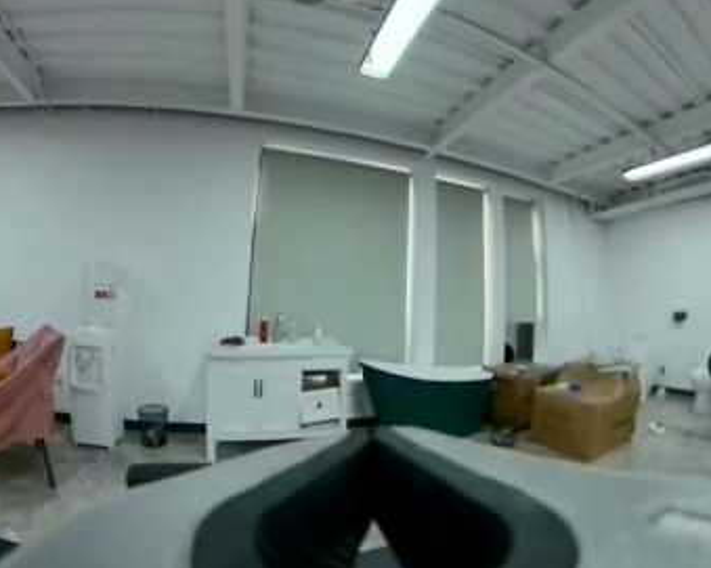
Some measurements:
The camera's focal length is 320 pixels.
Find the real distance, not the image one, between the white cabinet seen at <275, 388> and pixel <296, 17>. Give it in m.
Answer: about 2.39 metres
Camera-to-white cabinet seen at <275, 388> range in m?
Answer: about 2.01 metres
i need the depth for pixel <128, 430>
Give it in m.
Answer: about 2.03 metres
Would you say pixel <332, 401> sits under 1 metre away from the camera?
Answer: nope
